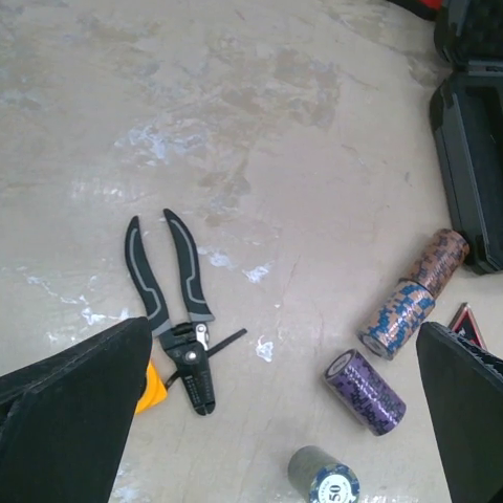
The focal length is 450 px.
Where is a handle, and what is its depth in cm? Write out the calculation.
Pixel: (187, 250)
Edges: (174, 213), (202, 322)
Size in the image = sqrt((202 - 174)^2 + (322 - 213)^2) = 113 px
Real size ≈ 9.8 cm
Distance = focal length * real size / size in the image = 450 * 9.8 / 113 = 39.0 cm
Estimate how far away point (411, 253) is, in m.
0.466
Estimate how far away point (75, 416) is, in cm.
9.8
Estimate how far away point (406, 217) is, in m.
0.472
